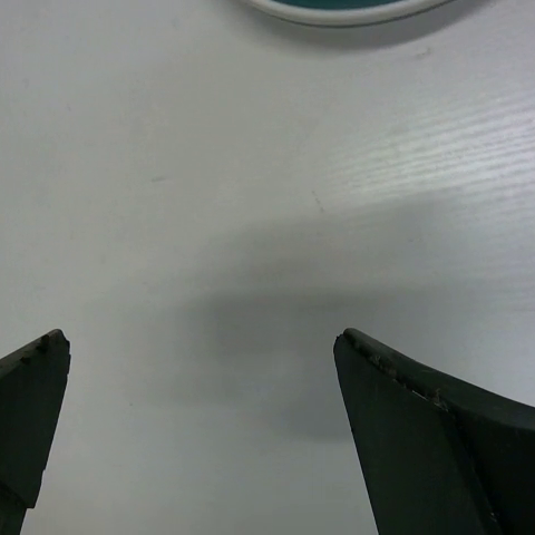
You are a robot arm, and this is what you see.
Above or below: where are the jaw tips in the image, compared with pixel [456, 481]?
above
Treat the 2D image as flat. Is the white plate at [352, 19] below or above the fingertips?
above
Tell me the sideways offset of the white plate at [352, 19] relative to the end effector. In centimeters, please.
right: 6.9
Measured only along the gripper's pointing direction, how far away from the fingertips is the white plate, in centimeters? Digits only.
12.7
